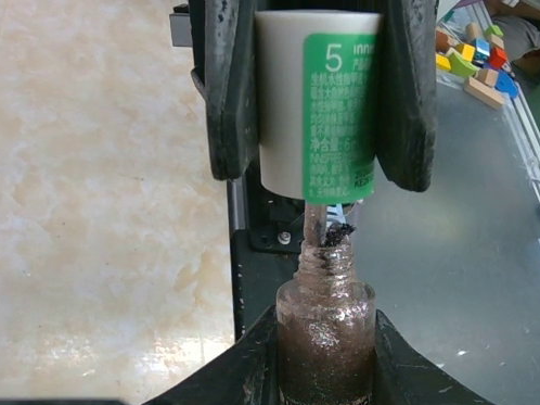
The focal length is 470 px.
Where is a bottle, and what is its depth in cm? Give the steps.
Position in the image: (324, 303)
Edge pixels: (278, 336), (374, 336)
Apparent size = 374 - 278 = 96 px
Actual size ≈ 2.3 cm
Distance from the camera = focal length × actual size / apparent size = 470 × 2.3 / 96 = 11.3 cm
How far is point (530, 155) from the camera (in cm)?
81.4
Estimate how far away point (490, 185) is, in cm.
70.8
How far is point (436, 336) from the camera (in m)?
0.52
